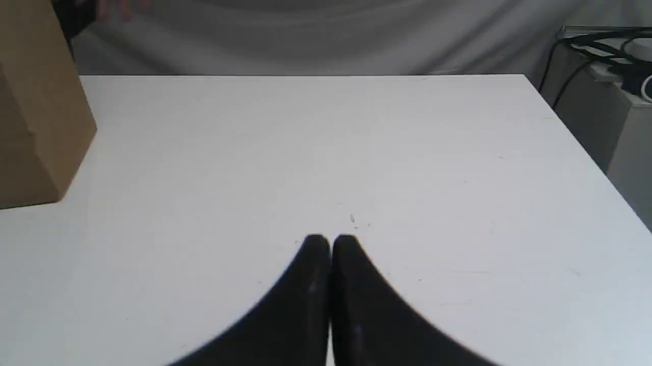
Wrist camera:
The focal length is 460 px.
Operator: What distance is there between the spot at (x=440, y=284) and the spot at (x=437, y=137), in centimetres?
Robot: 22.1 cm
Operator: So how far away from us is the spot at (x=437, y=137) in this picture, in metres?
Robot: 0.537 m
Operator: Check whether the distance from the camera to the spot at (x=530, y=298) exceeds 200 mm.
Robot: yes
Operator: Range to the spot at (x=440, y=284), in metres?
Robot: 0.356 m
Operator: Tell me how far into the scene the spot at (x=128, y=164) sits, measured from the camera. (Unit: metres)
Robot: 0.501 m
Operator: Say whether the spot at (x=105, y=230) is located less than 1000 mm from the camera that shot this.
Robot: yes
